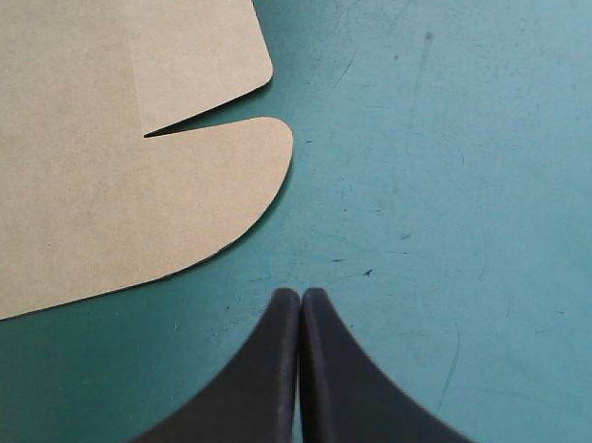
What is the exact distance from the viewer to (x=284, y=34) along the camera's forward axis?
37.0 centimetres

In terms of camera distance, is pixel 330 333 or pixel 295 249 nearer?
pixel 330 333

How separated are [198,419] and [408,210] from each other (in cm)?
24.0

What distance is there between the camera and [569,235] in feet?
0.92

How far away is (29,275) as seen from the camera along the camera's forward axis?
26.6 centimetres

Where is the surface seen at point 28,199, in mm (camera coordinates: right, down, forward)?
(-163, -14, 290)

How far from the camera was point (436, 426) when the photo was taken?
67 millimetres

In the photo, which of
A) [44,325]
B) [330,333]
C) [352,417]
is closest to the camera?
[352,417]

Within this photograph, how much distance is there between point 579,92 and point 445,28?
0.11m

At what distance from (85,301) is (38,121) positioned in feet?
0.47

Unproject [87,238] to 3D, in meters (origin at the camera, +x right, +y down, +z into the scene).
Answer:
(-0.121, 0.010, 0.277)

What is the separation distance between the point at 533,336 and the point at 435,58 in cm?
21.2

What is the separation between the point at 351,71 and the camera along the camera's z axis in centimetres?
35.1

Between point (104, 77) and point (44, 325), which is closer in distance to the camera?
point (44, 325)

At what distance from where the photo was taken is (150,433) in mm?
63

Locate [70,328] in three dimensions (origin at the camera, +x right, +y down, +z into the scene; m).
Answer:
(-0.118, 0.056, 0.253)

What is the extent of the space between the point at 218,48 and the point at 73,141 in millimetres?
127

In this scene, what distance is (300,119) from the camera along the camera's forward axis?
327mm

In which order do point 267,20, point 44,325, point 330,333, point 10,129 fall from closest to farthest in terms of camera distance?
point 330,333 < point 44,325 < point 10,129 < point 267,20

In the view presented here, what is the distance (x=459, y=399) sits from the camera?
0.779 ft

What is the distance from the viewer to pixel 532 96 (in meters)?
0.34

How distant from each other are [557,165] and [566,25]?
0.15 m

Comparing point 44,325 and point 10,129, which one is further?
point 10,129
